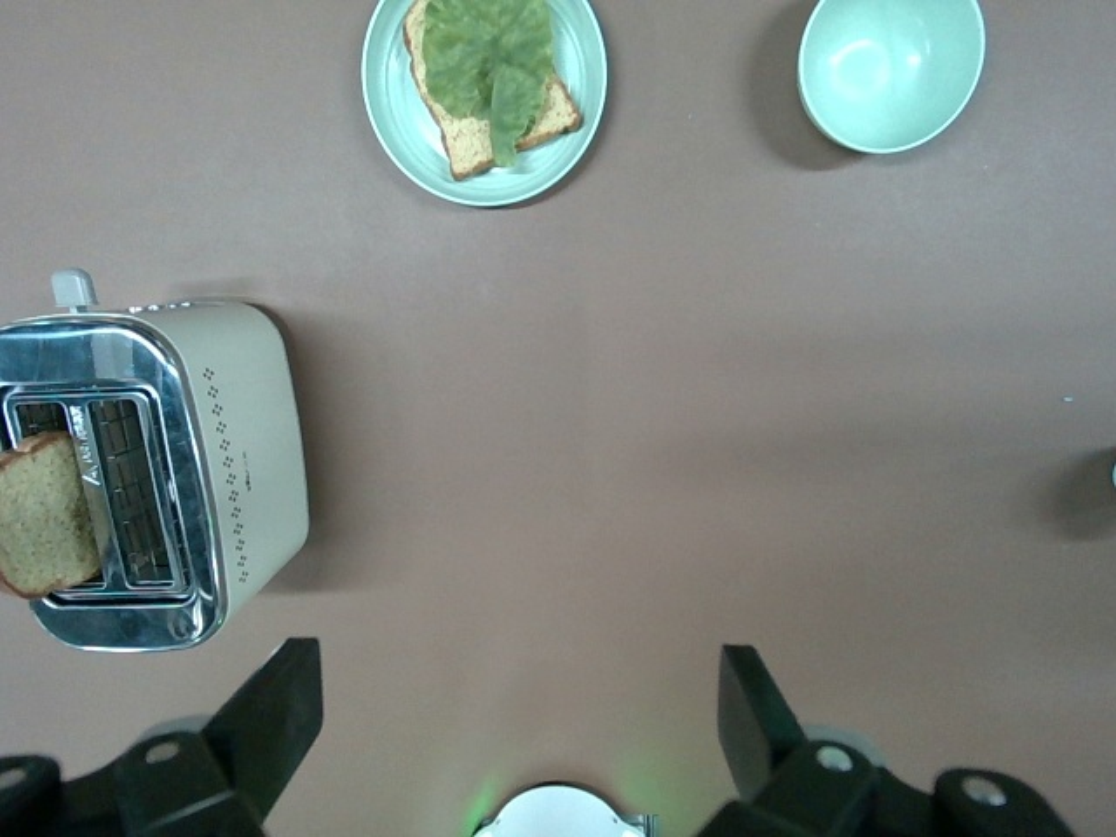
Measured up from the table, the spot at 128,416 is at 0.169 metres.
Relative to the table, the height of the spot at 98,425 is 0.175 metres.
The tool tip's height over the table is 0.467 metres.
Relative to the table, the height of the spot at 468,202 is 0.017 metres.
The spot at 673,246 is 0.000 metres above the table.
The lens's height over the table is 0.611 metres.
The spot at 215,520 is 0.167 metres above the table.
